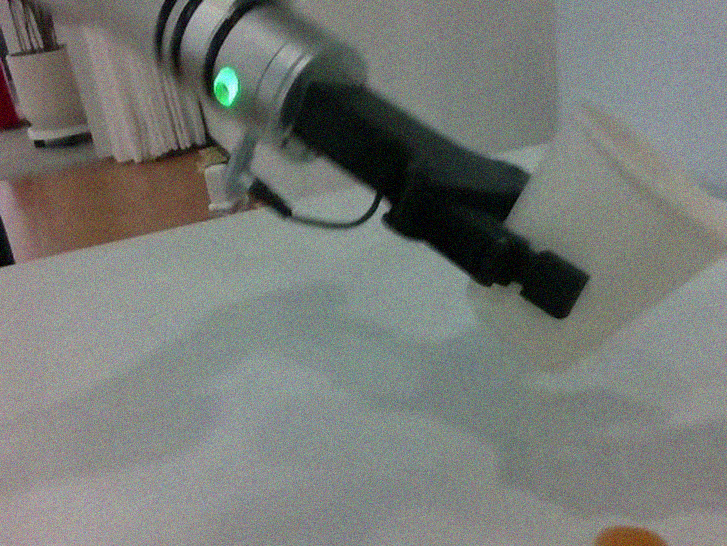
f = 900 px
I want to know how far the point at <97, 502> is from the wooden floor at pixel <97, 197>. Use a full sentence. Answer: A string stretched from the point at <97, 502> to the wooden floor at pixel <97, 197> would measure 104 inches.
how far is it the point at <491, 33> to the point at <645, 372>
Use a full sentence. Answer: Taking depth into account, the point at <491, 33> and the point at <645, 372> are 35 inches apart.
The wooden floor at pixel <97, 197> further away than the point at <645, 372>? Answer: yes
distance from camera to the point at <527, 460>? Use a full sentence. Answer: The depth of the point at <527, 460> is 16 inches.
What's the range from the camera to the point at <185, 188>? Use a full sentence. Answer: Looking through the camera, the point at <185, 188> is about 116 inches away.
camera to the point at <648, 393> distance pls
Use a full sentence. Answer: In this image, the depth of the point at <648, 393> is roughly 17 inches.
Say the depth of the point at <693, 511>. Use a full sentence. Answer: The z-distance from the camera to the point at <693, 511> is 14 inches.
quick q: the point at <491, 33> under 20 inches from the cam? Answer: no
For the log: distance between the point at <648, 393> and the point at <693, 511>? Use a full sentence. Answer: The distance from the point at <648, 393> to the point at <693, 511> is 4 inches.
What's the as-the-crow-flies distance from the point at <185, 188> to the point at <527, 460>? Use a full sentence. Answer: The point at <185, 188> and the point at <527, 460> are 104 inches apart.
